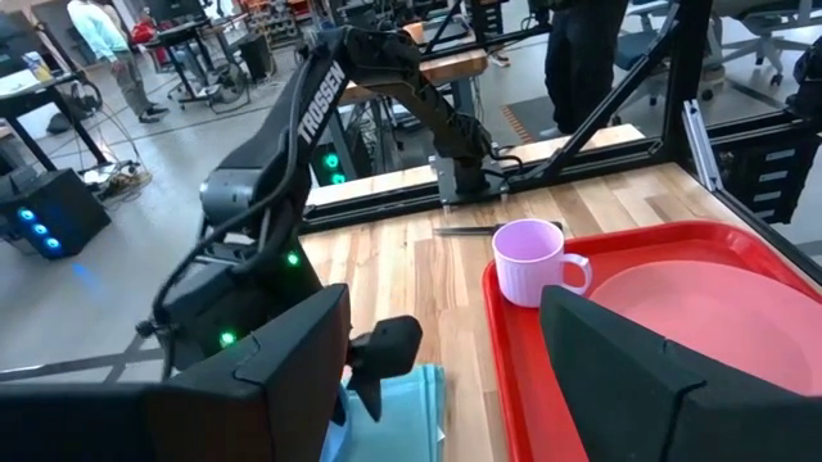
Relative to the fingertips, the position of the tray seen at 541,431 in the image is lower.
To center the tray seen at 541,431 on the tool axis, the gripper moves 11.9 centimeters to the right and 27.8 centimeters down.
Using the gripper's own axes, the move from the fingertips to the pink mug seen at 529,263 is 12.8 centimeters to the right, 14.9 centimeters down and 36.5 centimeters forward.
